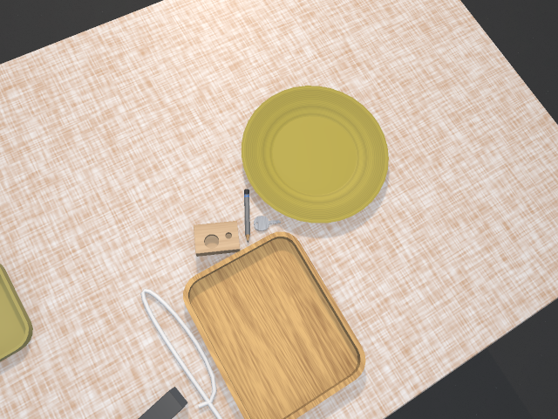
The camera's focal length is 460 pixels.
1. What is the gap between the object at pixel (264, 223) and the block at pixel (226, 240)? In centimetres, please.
2.7
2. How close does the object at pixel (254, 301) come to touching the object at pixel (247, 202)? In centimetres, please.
0.8
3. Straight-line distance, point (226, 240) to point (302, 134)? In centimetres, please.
22.7
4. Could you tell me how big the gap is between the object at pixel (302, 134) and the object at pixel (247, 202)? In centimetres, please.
1.1
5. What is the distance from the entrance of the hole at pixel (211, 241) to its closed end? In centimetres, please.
0.9
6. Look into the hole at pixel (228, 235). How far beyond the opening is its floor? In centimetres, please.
0.9
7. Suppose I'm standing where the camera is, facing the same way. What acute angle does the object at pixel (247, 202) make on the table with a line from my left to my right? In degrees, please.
87
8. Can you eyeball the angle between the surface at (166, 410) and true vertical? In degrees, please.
90
